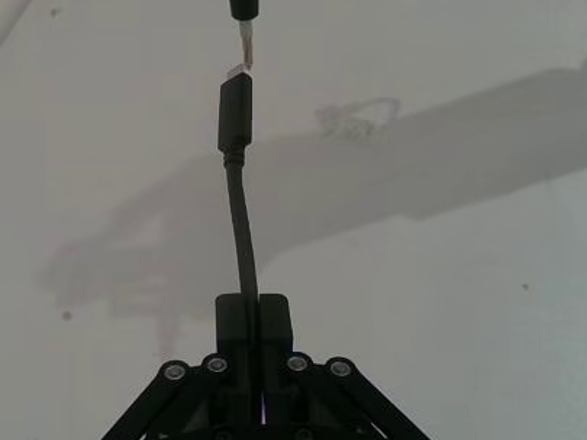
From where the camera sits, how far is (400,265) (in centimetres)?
28.1

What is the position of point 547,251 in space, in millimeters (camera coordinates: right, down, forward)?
(115, 14, 273)

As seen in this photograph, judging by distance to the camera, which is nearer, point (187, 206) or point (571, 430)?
point (571, 430)

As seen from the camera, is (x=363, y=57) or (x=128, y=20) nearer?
(x=363, y=57)

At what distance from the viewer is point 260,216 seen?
1.023 ft

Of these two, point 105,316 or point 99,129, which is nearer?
point 105,316

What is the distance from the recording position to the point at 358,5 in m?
0.39

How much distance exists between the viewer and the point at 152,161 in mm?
350

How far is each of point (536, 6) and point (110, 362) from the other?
318mm

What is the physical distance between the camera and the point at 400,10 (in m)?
0.38

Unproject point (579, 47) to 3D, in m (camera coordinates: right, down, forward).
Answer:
(0.156, -0.095, 0.334)

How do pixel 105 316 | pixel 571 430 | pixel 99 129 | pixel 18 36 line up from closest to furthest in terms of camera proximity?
pixel 571 430 → pixel 105 316 → pixel 99 129 → pixel 18 36

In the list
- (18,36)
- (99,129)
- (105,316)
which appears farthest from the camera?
(18,36)

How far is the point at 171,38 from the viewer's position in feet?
1.36

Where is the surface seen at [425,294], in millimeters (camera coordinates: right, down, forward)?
(60, 35, 271)

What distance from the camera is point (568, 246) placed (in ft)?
0.89

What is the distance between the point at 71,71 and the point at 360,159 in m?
0.24

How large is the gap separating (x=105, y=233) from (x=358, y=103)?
0.17m

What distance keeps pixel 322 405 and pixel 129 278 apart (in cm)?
19.7

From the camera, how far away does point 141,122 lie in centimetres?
37.2

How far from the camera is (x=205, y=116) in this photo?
1.187 feet

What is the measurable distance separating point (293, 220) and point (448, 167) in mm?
85

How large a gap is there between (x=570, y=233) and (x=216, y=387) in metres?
0.20
